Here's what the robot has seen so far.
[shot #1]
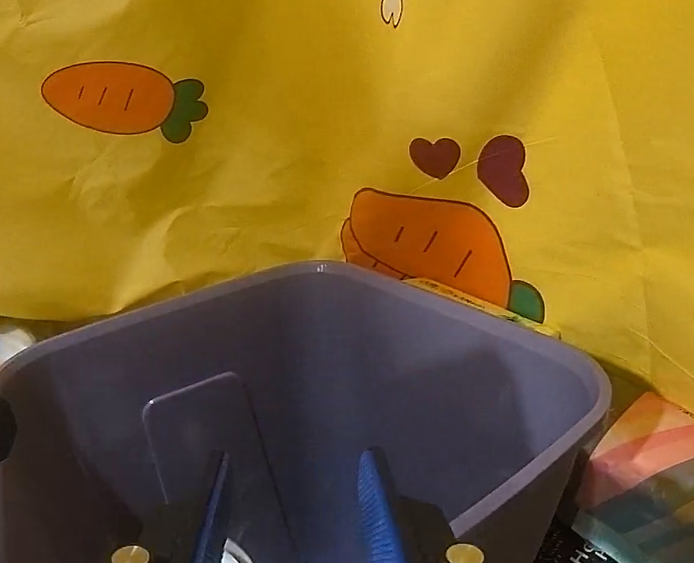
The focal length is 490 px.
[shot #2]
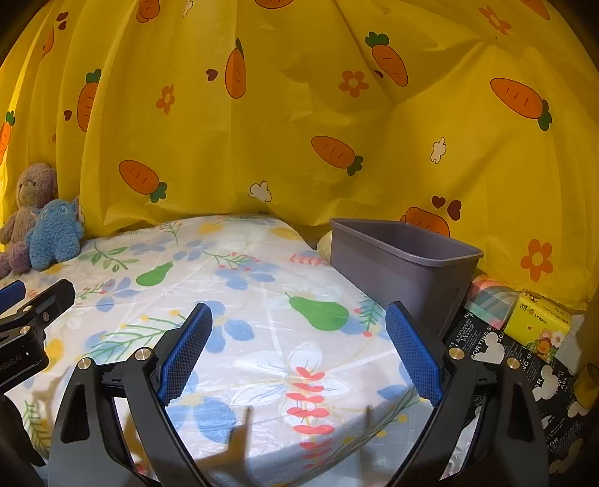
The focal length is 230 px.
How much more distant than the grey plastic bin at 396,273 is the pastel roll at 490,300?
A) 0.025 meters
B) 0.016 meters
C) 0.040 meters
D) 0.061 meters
D

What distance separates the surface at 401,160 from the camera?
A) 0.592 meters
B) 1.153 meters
A

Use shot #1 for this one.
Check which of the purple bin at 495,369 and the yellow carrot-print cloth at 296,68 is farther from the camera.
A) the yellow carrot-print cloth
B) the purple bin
A

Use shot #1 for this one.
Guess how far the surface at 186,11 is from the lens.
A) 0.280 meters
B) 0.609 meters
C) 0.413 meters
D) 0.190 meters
C

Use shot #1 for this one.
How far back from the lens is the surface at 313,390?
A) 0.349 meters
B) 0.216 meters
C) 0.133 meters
A

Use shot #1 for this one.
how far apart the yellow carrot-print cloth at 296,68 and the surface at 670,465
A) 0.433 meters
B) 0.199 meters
A

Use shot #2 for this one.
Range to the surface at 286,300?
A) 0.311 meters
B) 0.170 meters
A

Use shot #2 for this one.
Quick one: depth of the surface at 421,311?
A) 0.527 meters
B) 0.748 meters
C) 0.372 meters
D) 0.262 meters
D

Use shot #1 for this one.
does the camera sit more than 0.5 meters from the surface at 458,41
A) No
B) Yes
A

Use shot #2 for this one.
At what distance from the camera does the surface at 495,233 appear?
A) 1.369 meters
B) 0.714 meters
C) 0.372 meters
C

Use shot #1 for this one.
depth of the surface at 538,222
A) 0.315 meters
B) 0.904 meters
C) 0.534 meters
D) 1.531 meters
A

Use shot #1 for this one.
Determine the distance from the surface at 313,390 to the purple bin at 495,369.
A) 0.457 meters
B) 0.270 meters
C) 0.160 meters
C

